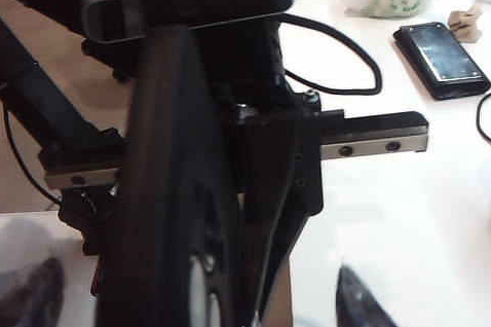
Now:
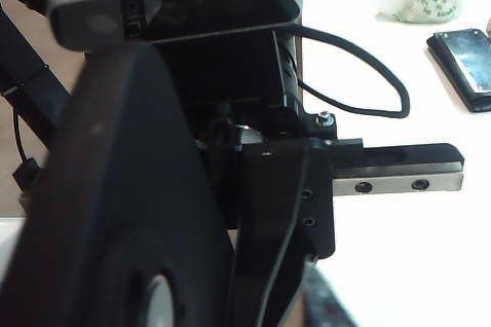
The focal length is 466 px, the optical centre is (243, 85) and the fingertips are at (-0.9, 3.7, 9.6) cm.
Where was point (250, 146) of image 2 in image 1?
[250, 118]
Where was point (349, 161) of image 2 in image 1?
[333, 130]
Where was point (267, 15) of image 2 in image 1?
[264, 7]
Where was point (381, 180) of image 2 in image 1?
[360, 144]
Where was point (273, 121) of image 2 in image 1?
[267, 98]
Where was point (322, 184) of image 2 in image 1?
[311, 149]
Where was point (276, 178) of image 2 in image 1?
[274, 144]
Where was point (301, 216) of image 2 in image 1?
[295, 176]
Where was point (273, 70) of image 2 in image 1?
[265, 55]
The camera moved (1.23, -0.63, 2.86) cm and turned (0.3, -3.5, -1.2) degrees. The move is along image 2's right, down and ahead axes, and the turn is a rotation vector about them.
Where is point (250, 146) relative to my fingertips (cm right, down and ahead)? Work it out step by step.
Match in image 1: (250, 118)
Lens distortion: small
With the camera's turn undone = (250, 118) rotated by (-0.3, 3.5, 1.2) degrees = (278, 121)
Shift in x = 278 − 250 = 28 px
Pixels from centre = 278 − 243 = 35 px
Depth = (focal length × move right − pixels from centre × move ahead) / shift = (466 × 1.23 − 35 × 2.86) / 28 = (573.18 − 100.1) / 28 = 473.08 / 28 = 16.9 cm
Right of the camera = (x − centre x) × depth / focal length = (250 − 243) × 16.9 / 466 = 0.3 cm
Down from the camera = (y − centre y) × depth / focal length = (146 − 85) × 16.9 / 466 = 2.2 cm
Offset = (right, down, depth) − fingertips = (0.3, 2.2, 16.9) − (-0.9, 3.7, 9.6) = (1.2, -1.5, 7.3) cm
Would closing now pinch that exact spot? no
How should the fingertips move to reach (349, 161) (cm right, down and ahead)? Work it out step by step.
Match in image 1: (333, 130)
Lens distortion: small
With the camera's turn undone = (333, 130) rotated by (-0.3, 3.5, 1.2) degrees = (362, 135)
Shift in y = 135 − 161 = -26 px
Pixels from centre = 135 − 85 = 50 px
Depth = (focal length × move down − pixels from centre × move ahead) / shift = (466 × (-0.63) − 50 × 2.86) / (-26) = (-293.58 − 143) / (-26) = -436.58 / (-26) = 16.8 cm
Right of the camera = (x − centre x) × depth / focal length = (349 − 243) × 16.8 / 466 = 3.8 cm
Down from the camera = (y − centre y) × depth / focal length = (161 − 85) × 16.8 / 466 = 2.7 cm
Offset = (right, down, depth) − fingertips = (3.8, 2.7, 16.8) − (-0.9, 3.7, 9.6) = (4.7, -1.0, 7.2) cm
Would closing now pinch that exact spot? no
